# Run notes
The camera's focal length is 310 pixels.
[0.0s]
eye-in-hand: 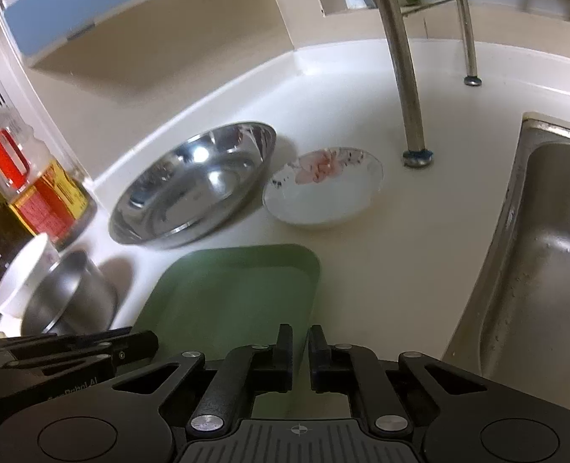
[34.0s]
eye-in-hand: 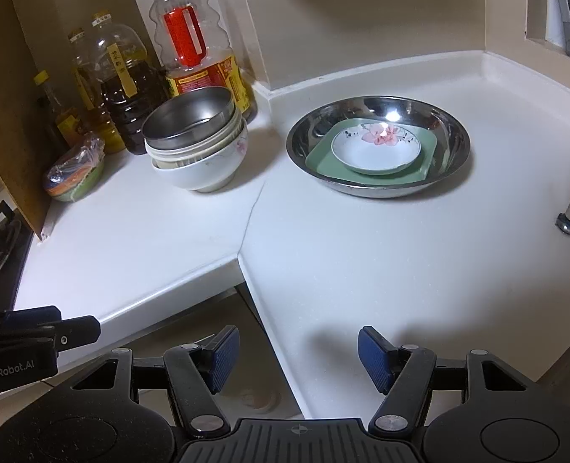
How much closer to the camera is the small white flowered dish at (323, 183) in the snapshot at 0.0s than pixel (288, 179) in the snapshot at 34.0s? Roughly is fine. 0.08m
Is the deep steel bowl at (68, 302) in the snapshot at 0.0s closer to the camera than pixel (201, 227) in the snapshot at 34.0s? yes
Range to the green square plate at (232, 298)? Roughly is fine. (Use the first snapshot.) approximately 0.20m
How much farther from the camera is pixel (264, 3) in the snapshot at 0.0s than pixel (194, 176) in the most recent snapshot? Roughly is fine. 0.17m
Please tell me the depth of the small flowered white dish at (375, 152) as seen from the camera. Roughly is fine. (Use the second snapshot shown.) approximately 0.36m
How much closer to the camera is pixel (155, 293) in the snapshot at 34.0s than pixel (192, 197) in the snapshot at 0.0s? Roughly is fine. 0.06m
